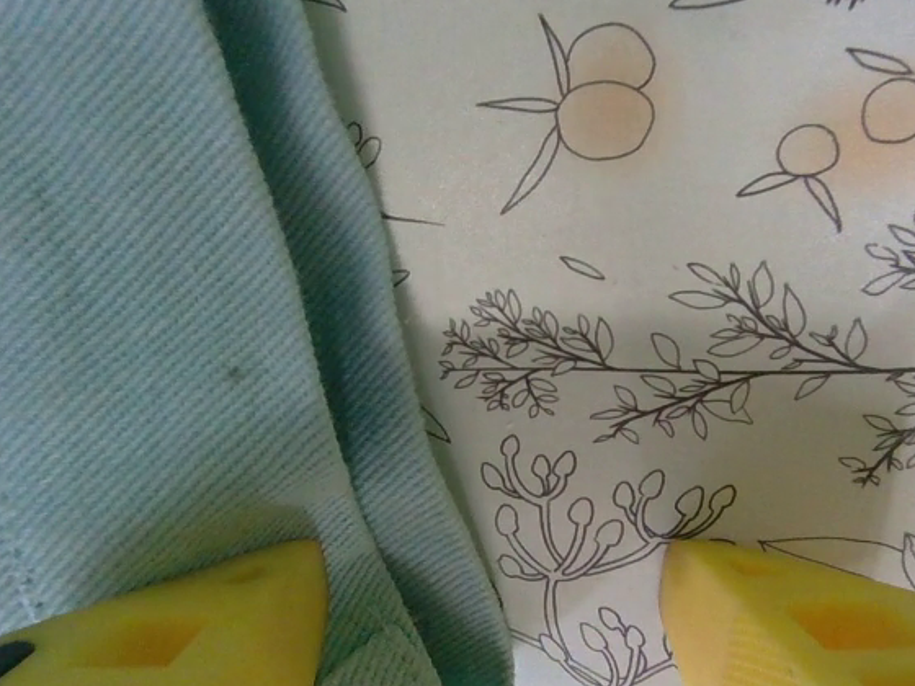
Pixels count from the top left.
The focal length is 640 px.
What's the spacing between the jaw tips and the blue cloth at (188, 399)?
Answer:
4.9 cm
